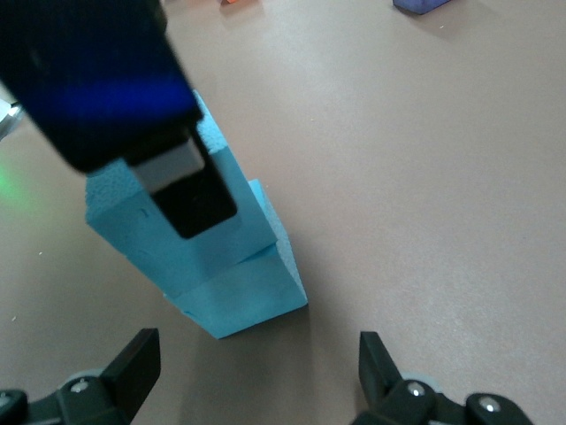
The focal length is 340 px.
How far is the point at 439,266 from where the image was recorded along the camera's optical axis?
0.20m

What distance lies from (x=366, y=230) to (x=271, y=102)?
20.6 cm

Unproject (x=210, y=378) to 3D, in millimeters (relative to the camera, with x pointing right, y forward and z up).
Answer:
(-44, 201, -97)

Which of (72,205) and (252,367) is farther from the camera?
(72,205)

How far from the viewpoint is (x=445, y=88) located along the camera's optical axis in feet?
0.98

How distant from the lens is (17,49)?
0.07 meters

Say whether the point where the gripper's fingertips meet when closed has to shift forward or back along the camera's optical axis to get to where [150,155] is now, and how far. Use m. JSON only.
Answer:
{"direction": "back", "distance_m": 0.070}

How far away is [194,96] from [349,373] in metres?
0.16

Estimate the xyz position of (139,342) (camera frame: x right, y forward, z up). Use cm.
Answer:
(-5.8, 13.4, -5.1)

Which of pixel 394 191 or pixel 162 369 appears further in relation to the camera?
pixel 394 191

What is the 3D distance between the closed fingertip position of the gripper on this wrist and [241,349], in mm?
51

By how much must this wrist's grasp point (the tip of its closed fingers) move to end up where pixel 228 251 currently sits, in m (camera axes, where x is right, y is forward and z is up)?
(-0.016, -0.001, 0.042)

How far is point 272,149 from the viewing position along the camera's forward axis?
1.053 ft

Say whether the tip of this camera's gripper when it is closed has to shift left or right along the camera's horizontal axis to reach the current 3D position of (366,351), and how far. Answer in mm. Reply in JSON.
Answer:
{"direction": "right", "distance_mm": 43}

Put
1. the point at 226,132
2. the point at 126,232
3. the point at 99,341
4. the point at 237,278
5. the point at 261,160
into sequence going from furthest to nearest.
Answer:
the point at 226,132, the point at 261,160, the point at 99,341, the point at 237,278, the point at 126,232

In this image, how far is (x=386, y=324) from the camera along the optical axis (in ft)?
0.62

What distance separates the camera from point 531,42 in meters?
0.30

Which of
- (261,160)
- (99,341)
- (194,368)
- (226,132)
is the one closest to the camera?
(194,368)

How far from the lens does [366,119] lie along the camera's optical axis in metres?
0.31

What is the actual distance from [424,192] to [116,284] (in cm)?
24.6

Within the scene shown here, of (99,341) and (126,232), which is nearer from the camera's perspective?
(126,232)

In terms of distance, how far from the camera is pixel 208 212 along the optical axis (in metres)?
0.12

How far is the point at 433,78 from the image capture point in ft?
1.03

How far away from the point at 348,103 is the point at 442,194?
14.2 cm

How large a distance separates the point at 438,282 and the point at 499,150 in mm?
115

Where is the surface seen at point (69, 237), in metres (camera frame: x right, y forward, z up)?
(-0.211, 0.332, -0.023)

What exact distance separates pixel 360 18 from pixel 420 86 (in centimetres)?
18.5
